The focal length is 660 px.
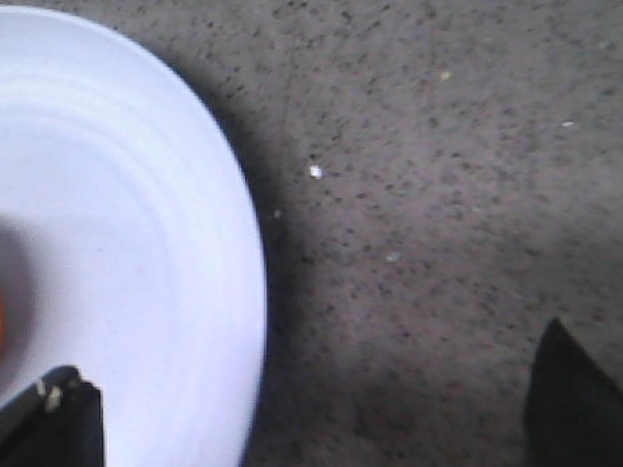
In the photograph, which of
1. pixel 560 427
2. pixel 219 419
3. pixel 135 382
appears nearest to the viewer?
pixel 560 427

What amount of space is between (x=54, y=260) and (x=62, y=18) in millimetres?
86

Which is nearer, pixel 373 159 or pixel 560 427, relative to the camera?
pixel 560 427

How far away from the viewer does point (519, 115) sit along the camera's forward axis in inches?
8.85

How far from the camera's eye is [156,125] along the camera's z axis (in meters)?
0.228

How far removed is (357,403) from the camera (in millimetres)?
205

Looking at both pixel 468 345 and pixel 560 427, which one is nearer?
pixel 560 427

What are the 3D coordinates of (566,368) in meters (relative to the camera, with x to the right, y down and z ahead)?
(0.040, 0.021, 0.105)

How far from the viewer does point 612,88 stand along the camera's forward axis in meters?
0.222

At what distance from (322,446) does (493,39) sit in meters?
0.150

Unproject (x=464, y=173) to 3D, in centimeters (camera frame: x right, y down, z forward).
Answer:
(5.1, -2.0, 22.2)

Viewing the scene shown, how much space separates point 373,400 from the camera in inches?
8.06

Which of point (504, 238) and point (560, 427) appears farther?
point (504, 238)

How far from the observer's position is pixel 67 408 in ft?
0.333

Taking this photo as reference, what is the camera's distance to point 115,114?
0.777ft

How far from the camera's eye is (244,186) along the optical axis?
0.198 metres

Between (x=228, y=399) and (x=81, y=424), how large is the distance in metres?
0.091

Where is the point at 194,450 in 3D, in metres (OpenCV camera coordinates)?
(-0.035, 0.064, 0.196)

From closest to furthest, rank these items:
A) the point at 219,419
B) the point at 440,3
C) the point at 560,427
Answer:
1. the point at 560,427
2. the point at 219,419
3. the point at 440,3

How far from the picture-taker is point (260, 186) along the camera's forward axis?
0.767ft

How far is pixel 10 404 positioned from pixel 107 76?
0.160 metres

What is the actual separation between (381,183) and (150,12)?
0.397 feet

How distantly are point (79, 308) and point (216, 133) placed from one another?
0.081m
